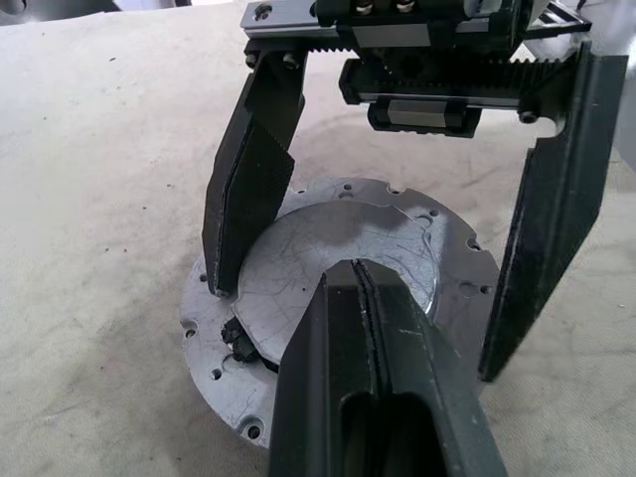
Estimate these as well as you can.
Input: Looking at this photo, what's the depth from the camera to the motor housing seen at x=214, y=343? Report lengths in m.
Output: Maybe 0.117m.
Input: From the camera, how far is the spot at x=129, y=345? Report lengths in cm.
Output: It's roughly 14.1cm from the lens.
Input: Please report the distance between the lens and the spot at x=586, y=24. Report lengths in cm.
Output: About 9.0cm from the camera.
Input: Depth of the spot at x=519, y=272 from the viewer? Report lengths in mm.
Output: Looks like 85mm.
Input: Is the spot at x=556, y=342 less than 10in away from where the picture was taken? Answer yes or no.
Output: yes
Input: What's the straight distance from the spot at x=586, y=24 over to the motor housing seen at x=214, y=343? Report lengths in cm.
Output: Around 12.7cm, point to point.
